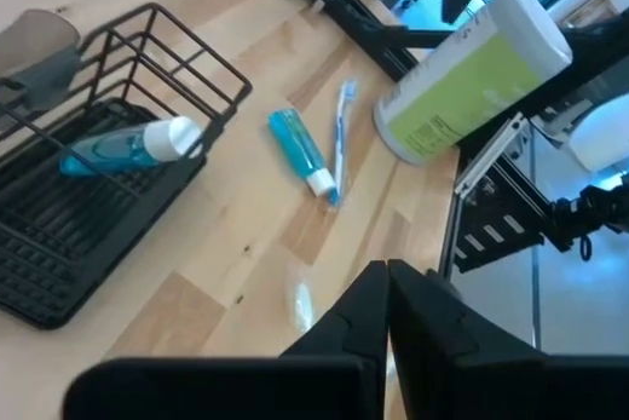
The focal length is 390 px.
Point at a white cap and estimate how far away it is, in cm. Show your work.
Location: (173, 134)
Endpoints: (146, 145), (201, 132)
Apparent span = sqrt((201 - 146)^2 + (145 - 132)^2) = 57 px
Real span ≈ 2.9 cm
Distance = focal length * real span / apparent span = 390 * 2.9 / 57 = 19.8 cm
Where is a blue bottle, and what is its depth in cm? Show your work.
Location: (288, 130)
Endpoints: (278, 111), (325, 193)
Apparent span = sqrt((325 - 278)^2 + (193 - 111)^2) = 95 px
Real span ≈ 9.1 cm
Distance = focal length * real span / apparent span = 390 * 9.1 / 95 = 37.4 cm
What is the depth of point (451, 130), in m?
0.470
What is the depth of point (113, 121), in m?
0.281
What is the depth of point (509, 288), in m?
2.202
